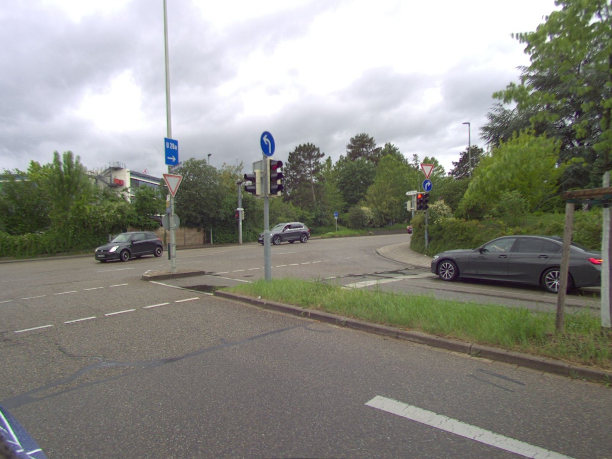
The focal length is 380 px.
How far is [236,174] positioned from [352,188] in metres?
36.8

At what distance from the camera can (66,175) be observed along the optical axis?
97.2ft

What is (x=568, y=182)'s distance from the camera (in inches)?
1052

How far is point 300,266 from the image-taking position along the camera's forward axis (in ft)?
54.7

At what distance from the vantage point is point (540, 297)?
29.3 ft

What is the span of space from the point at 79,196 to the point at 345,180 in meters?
53.9

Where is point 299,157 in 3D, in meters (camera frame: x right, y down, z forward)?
(-0.97, -11.07, 60.08)

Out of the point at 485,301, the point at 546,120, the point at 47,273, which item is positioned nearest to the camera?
the point at 546,120

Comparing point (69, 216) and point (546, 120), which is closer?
point (546, 120)

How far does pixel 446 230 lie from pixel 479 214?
12.8 ft

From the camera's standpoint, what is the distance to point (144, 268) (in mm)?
17577

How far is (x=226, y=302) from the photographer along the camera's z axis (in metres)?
37.7

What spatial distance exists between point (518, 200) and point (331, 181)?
205ft

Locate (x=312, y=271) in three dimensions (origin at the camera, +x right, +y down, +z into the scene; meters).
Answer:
(0.25, 1.55, 14.69)

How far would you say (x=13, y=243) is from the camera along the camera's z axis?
92.8ft

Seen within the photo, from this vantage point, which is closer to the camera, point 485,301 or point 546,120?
point 546,120

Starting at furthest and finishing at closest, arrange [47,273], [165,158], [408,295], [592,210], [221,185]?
[221,185], [592,210], [47,273], [165,158], [408,295]

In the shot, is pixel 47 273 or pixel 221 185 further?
pixel 221 185

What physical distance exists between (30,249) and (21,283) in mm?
18110

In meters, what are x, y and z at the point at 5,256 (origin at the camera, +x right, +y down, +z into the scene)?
(-22.17, 1.94, 28.22)

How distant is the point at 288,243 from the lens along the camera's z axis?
2984 centimetres

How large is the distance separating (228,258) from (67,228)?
16.1m

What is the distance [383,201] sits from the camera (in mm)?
53834
